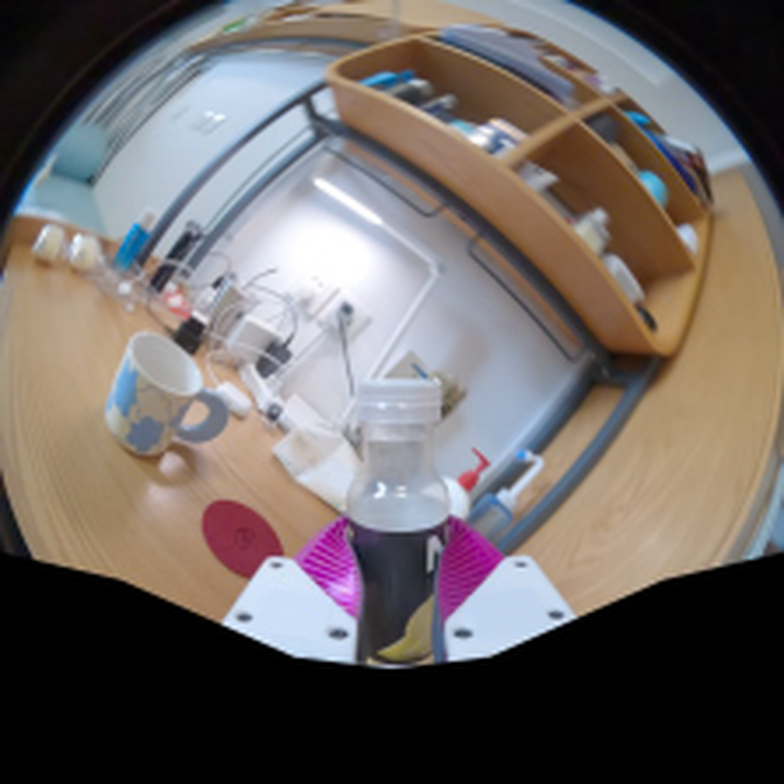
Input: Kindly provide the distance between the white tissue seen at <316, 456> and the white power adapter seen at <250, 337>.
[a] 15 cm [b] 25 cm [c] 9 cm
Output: [b] 25 cm
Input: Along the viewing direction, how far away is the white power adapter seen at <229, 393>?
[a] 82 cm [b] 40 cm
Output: [b] 40 cm
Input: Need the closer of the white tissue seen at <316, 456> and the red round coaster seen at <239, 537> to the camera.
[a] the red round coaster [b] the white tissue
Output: [a] the red round coaster
